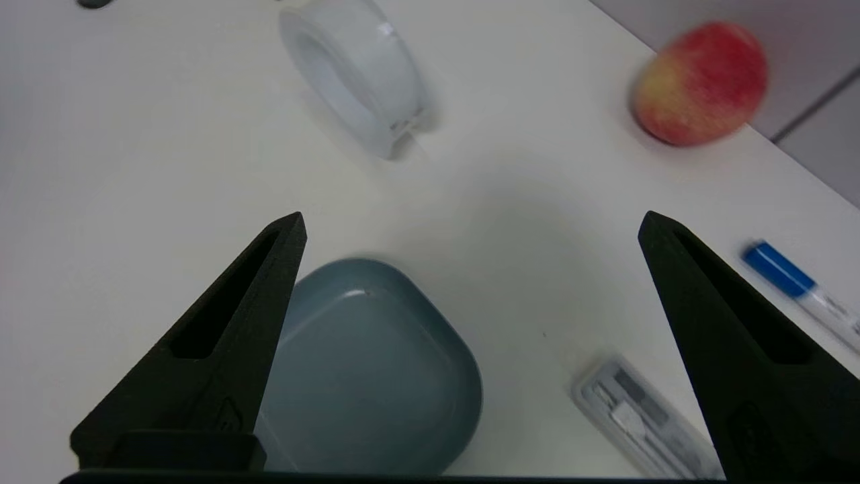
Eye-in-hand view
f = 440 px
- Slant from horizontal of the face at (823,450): 38°
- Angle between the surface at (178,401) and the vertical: 53°
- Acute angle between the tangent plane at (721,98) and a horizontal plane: 47°
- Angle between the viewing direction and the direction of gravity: 23°
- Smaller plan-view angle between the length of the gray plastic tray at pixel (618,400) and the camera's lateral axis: 47°
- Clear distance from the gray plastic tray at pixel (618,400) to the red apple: 15.6 centimeters
